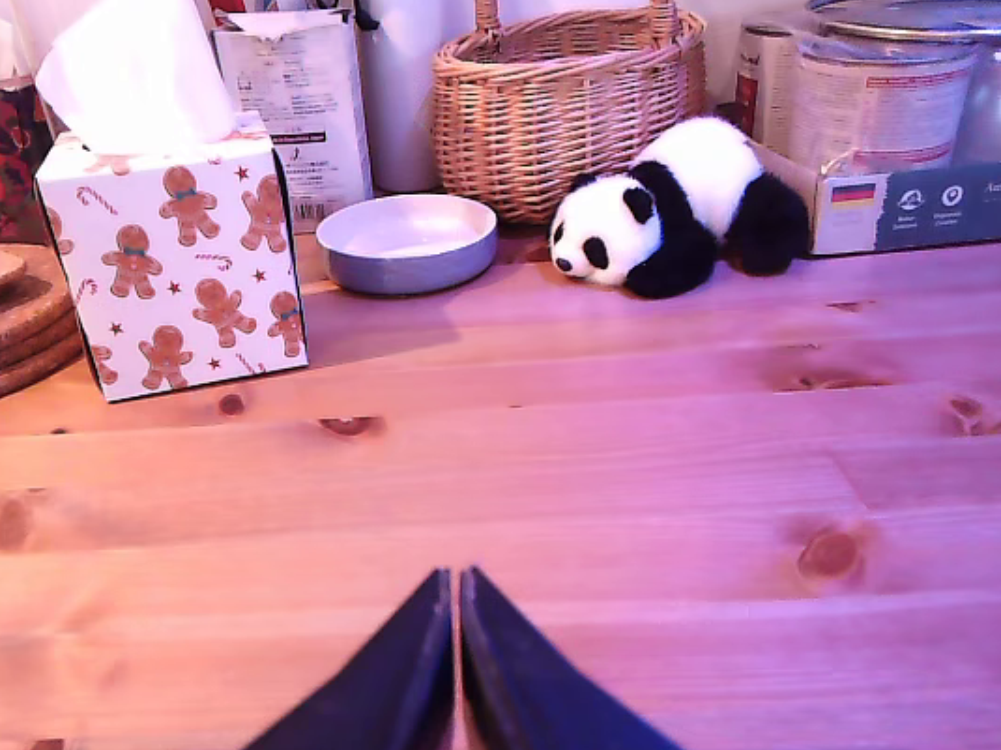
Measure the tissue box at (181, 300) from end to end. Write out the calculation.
Real size: about 12.2 cm
Opposite edges: (155, 155), (197, 383)
Size in pixels = sqrt((197 - 155)^2 + (383 - 155)^2) = 232 px
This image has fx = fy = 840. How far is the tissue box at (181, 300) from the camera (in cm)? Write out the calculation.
Distance from the camera = focal length * real size / size in pixels = 840 * 12.2 / 232 = 44.2 cm
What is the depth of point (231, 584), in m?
0.34
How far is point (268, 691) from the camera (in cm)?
28.9
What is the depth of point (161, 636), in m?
0.31
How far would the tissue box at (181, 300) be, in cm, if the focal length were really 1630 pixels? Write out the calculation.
Distance from the camera = focal length * real size / size in pixels = 1630 * 12.2 / 232 = 85.7 cm
